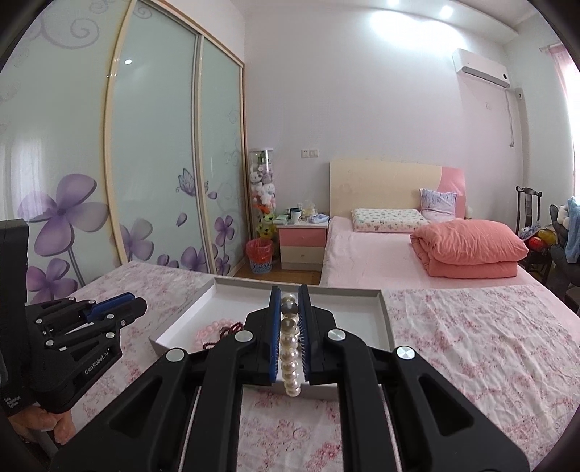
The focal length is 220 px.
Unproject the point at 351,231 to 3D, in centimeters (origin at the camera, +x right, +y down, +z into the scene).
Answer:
(49.8, -3.6, 176.6)

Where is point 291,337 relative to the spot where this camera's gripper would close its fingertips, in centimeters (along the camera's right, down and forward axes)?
(0.0, 1.7, -2.0)

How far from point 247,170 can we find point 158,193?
126.2cm

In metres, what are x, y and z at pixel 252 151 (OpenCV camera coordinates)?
(-0.375, -0.848, 2.146)

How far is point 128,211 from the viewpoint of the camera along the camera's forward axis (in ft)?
3.085

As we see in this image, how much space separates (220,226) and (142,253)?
2.811ft

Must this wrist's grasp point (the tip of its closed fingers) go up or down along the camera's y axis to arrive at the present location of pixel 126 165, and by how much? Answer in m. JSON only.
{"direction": "up", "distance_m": 0.399}

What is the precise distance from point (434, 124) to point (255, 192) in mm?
2030

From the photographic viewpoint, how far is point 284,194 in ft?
7.626

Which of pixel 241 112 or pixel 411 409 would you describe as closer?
pixel 411 409

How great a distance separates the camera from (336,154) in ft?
6.883

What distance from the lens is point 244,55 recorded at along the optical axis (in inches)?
76.47

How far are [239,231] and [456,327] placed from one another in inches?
84.26

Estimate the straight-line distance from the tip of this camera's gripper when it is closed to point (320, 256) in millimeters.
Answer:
1939

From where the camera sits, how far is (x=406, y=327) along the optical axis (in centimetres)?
30.3

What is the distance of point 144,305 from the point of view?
17.5cm

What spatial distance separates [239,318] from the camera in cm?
35.7

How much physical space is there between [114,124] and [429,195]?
2.463 meters

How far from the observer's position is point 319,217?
2.116 m

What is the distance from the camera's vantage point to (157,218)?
1.169 m

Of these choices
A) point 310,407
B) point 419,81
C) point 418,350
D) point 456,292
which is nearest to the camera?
point 310,407

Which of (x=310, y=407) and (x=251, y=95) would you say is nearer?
(x=310, y=407)

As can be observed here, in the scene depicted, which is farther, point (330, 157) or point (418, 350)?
point (330, 157)

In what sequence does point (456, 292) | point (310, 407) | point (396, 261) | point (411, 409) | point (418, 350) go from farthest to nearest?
point (396, 261), point (456, 292), point (418, 350), point (310, 407), point (411, 409)

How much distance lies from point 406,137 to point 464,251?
4.910 ft

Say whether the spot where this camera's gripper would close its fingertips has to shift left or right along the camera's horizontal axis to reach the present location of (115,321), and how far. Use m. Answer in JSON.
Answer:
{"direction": "left", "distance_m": 0.136}

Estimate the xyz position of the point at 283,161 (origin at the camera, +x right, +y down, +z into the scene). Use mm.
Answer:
(-60, -762, 2231)
